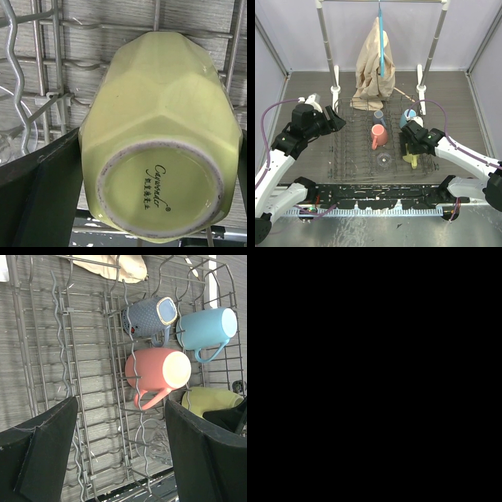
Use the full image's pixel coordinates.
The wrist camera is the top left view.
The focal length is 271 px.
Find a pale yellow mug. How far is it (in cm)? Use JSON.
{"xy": [161, 140], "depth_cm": 9.1}
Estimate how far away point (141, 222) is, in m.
0.107
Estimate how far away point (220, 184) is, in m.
0.098
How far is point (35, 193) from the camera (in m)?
0.090
